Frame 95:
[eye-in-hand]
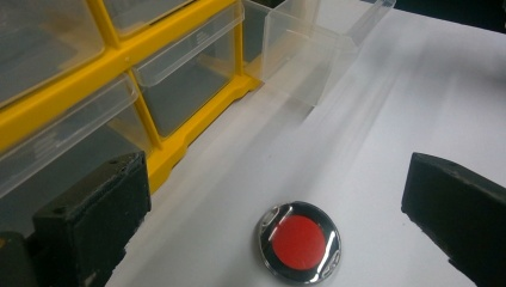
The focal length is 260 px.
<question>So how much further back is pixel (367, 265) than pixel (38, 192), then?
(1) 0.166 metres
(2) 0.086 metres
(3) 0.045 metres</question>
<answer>3</answer>
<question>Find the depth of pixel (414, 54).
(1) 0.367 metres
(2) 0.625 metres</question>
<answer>1</answer>
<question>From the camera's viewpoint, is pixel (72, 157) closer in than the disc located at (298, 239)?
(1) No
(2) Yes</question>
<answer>2</answer>
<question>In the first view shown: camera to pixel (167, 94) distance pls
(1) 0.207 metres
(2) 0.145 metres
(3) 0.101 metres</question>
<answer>1</answer>
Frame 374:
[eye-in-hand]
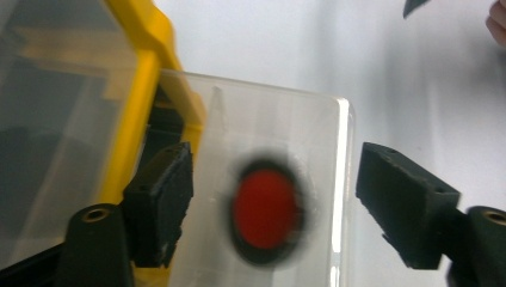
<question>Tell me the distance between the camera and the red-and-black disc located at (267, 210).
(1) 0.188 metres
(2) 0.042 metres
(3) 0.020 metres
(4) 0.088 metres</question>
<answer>1</answer>
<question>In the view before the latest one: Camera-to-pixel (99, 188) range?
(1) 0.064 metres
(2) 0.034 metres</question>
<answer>1</answer>
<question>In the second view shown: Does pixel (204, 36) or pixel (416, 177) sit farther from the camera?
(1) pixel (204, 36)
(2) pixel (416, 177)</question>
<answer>1</answer>
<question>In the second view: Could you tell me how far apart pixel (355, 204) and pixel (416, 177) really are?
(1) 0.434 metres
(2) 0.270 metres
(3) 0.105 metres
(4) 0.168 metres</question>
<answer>4</answer>
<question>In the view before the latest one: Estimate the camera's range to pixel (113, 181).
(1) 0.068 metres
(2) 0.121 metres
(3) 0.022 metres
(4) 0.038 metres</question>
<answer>1</answer>
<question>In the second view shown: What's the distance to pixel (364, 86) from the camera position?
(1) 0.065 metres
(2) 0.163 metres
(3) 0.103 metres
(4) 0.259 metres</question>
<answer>4</answer>
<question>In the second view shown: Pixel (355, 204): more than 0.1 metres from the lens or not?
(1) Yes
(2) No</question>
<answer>1</answer>
